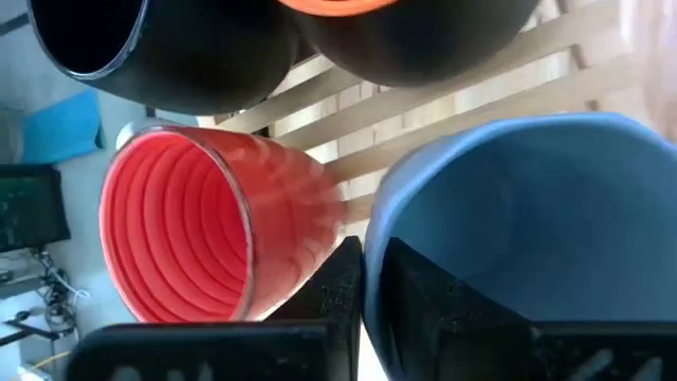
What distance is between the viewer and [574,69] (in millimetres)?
149

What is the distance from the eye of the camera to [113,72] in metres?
0.123

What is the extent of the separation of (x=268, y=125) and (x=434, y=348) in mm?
198

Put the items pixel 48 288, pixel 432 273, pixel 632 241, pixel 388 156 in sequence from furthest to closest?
1. pixel 48 288
2. pixel 388 156
3. pixel 632 241
4. pixel 432 273

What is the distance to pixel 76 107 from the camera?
1.736 meters

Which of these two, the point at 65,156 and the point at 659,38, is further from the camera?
the point at 65,156

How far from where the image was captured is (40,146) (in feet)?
6.302

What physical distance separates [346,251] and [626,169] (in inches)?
3.57

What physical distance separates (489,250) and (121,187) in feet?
0.520

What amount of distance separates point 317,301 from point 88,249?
217.8 cm

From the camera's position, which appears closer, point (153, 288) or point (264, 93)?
point (153, 288)

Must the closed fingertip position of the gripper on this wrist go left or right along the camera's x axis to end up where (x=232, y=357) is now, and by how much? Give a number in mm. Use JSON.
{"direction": "left", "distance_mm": 22}

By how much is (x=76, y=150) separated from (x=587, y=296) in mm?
2221

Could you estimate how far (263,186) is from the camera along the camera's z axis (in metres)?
0.127

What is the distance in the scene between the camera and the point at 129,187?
13.9 cm

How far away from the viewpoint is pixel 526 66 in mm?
158

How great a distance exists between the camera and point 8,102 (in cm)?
202.8

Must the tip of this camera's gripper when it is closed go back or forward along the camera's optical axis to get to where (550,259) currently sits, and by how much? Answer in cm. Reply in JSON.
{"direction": "forward", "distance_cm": 2.7}

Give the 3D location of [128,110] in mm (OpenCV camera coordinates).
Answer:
(-1007, -391, 1601)

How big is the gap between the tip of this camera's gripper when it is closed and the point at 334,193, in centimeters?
9.3

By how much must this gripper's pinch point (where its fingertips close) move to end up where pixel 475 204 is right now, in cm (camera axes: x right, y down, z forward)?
(4.9, -1.4, 4.1)

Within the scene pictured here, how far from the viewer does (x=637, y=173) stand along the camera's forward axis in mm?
102

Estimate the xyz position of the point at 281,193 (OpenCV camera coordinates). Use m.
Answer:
(-0.024, 0.000, 0.137)

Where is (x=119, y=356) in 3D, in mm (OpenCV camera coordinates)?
(-24, 17, 36)

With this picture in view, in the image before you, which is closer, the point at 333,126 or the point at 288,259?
the point at 288,259

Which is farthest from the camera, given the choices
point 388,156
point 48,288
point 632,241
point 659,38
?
point 48,288
